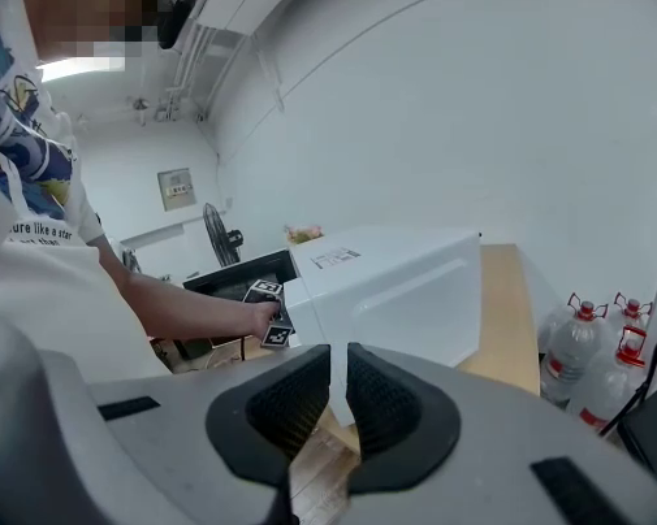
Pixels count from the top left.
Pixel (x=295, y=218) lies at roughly 5.6 feet from the camera.
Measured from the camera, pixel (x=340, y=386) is 0.8 feet away.
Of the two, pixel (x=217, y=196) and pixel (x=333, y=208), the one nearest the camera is pixel (x=333, y=208).
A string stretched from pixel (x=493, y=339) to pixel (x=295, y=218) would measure 5.3 feet.
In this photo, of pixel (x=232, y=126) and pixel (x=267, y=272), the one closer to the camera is pixel (x=267, y=272).
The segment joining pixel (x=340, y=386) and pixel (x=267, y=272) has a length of 1.4 feet.
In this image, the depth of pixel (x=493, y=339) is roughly 1.1 feet.
